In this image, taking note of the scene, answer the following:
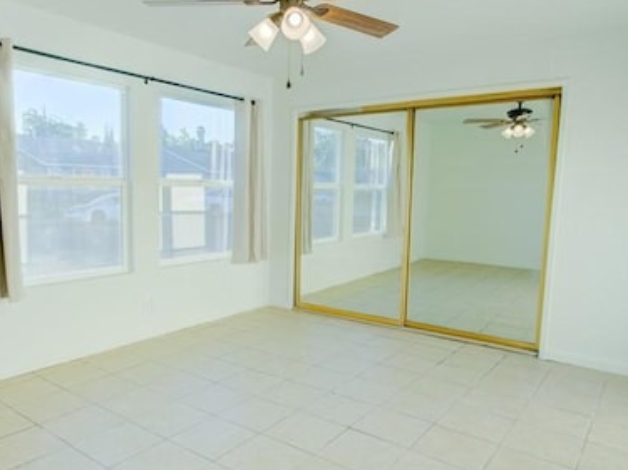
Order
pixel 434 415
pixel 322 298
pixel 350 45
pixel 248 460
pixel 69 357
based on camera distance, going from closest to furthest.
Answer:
pixel 248 460 < pixel 434 415 < pixel 69 357 < pixel 350 45 < pixel 322 298

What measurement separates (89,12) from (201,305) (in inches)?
102

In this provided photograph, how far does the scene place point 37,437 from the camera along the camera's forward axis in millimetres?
2436

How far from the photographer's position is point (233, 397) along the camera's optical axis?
3.01 meters

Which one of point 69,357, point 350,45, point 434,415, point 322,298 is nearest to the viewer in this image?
point 434,415

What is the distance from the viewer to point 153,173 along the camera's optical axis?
3.99 m

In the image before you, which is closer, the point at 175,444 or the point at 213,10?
the point at 175,444

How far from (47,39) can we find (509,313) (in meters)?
4.42

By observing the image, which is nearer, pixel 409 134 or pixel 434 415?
pixel 434 415

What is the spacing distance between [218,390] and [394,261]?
9.03ft

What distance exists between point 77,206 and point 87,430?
172cm

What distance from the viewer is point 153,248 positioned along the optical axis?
4057mm

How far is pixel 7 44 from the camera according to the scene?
2.89 m

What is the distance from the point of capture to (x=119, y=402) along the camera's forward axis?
2870 mm

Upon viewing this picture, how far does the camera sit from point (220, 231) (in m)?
4.79

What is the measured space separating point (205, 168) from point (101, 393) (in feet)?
7.58

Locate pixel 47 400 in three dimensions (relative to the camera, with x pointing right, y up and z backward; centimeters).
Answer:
(-162, -101, -285)

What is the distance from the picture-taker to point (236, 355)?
3769mm

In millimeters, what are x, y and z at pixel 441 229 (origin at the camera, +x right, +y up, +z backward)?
(1329, 49, -5230)

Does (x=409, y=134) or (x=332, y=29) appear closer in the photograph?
(x=332, y=29)

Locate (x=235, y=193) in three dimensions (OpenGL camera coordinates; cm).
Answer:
(-78, 41, -472)

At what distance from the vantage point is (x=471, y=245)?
17.0 ft

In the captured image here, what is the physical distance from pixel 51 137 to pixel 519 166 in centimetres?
393
